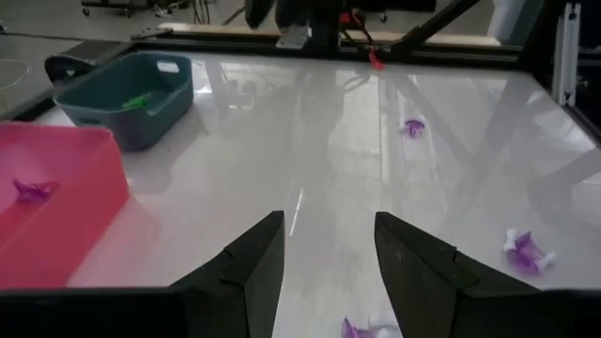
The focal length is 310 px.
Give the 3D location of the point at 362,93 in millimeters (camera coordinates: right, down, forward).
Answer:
(87, -117, 452)

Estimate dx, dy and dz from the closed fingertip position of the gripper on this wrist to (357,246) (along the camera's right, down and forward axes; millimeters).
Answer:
(35, 44, 146)

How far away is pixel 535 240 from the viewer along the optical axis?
0.849ft

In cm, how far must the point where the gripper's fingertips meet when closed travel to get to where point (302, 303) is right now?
13.4

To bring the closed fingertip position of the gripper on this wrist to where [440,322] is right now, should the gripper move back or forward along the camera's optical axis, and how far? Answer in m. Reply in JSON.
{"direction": "back", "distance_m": 0.045}

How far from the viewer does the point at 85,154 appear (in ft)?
0.938

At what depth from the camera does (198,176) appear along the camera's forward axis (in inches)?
12.62

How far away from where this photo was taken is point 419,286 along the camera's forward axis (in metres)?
0.074

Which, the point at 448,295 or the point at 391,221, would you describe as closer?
the point at 448,295

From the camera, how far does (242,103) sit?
0.433 metres

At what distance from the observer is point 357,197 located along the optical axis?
297 mm

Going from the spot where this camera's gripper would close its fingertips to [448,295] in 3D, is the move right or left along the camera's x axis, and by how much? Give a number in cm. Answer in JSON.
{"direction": "right", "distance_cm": 2.0}

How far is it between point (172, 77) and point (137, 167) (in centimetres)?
16.7

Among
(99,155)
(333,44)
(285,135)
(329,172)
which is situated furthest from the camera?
(333,44)

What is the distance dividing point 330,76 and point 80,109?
13.49 inches

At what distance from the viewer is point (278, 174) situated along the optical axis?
1.057 ft

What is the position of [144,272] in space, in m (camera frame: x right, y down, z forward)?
(-0.125, 0.080, 0.238)

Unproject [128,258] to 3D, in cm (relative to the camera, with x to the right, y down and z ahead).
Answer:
(-14.3, 7.1, 24.7)

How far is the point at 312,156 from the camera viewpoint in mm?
345

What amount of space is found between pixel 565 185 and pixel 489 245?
5.25 inches

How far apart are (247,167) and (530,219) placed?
0.912 ft

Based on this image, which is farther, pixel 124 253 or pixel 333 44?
pixel 333 44

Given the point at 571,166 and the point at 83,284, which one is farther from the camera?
the point at 571,166

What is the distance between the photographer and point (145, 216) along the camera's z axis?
0.280 meters

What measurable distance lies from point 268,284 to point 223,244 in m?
0.194

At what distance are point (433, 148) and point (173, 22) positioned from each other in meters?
3.738

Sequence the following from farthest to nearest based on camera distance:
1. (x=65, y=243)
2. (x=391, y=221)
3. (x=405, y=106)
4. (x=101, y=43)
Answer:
(x=101, y=43)
(x=405, y=106)
(x=65, y=243)
(x=391, y=221)
